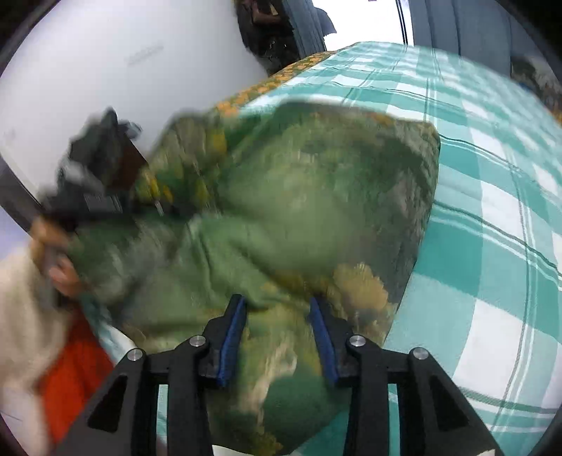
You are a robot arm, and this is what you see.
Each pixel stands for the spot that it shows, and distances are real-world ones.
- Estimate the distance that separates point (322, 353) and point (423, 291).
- 12.3 cm
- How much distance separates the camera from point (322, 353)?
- 7.9 cm
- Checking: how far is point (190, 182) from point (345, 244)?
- 14.6 cm
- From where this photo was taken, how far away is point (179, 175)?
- 17.9 cm
